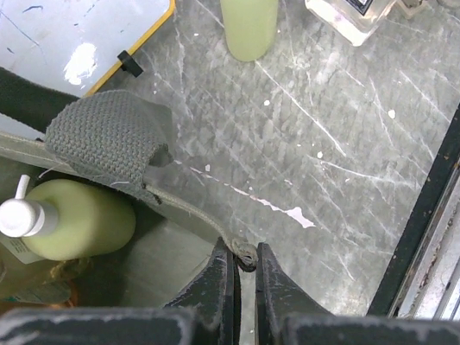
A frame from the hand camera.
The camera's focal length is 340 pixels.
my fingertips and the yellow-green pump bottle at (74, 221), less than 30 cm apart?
Yes.
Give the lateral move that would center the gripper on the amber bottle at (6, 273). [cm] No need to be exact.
21 cm left.
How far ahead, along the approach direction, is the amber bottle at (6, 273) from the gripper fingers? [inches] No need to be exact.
2 in.
